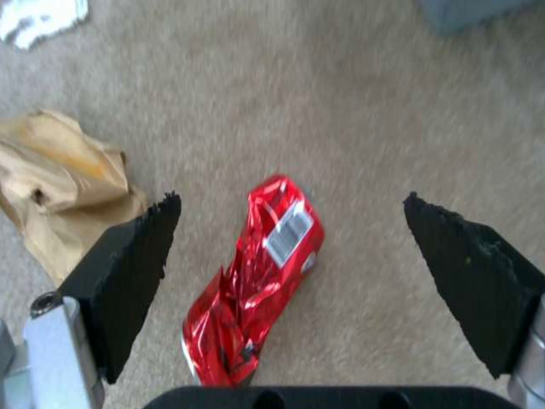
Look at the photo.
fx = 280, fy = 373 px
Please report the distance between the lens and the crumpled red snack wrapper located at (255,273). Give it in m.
0.204
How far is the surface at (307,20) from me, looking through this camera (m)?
0.312
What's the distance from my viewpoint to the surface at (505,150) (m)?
0.250
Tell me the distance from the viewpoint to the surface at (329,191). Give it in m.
0.257
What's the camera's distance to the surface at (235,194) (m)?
0.266
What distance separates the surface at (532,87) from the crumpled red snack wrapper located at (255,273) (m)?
0.294
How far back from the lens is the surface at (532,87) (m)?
0.263
